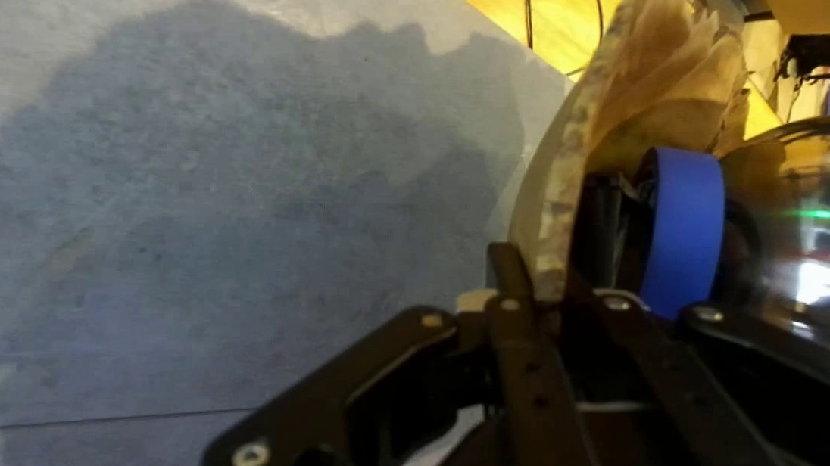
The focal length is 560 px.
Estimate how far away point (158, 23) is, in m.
0.198
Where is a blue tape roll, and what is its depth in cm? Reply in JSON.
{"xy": [689, 209], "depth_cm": 18.6}
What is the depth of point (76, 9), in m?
0.180
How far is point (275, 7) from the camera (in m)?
0.226
